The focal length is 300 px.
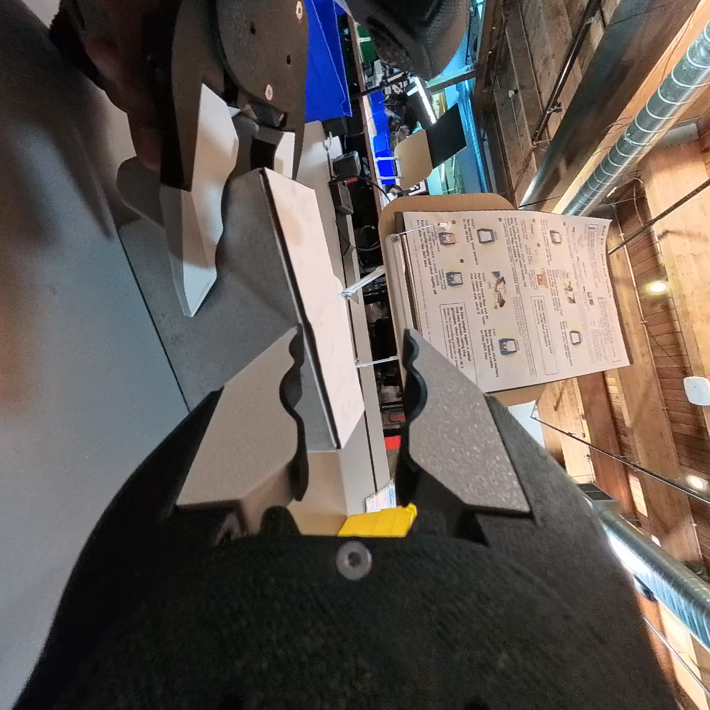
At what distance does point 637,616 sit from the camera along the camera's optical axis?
4.7cm

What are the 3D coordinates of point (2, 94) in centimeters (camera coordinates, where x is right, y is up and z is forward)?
(-15.9, 11.8, 13.5)

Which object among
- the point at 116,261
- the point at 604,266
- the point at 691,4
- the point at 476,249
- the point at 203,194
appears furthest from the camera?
the point at 691,4

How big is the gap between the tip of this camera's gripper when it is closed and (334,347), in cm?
3.3

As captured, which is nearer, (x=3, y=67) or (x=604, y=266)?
(x=3, y=67)

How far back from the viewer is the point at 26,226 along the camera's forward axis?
0.14 meters

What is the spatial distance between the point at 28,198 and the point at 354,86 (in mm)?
2723

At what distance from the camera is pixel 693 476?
3.09 meters

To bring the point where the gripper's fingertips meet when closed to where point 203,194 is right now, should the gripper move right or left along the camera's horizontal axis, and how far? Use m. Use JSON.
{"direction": "left", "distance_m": 0.069}

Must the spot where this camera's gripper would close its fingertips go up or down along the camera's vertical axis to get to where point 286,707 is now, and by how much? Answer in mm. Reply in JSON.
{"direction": "down", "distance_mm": 58}

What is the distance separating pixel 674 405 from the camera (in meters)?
3.48

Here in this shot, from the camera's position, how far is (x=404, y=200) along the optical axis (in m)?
0.45

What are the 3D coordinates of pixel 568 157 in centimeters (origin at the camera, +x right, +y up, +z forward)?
(235.0, 217.1, 327.2)

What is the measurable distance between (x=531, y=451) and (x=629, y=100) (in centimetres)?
409.8

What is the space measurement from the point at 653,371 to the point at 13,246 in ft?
17.08

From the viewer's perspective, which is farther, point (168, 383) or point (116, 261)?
point (168, 383)

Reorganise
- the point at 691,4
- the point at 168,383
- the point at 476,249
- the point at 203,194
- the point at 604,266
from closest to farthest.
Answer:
the point at 203,194 → the point at 168,383 → the point at 476,249 → the point at 604,266 → the point at 691,4

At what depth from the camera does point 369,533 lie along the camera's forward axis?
383mm

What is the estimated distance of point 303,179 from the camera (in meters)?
0.52

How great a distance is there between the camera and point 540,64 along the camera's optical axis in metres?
4.79

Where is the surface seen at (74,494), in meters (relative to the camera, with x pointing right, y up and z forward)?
(-0.128, -0.063, 0.136)

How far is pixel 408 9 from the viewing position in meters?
0.10

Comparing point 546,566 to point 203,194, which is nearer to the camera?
point 546,566

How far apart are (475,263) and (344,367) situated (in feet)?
1.18

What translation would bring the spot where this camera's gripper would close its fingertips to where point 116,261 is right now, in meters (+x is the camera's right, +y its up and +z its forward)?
(-0.139, 0.040, 0.021)

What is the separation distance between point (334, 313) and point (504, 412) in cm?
12.3

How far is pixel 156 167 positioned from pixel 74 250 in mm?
65
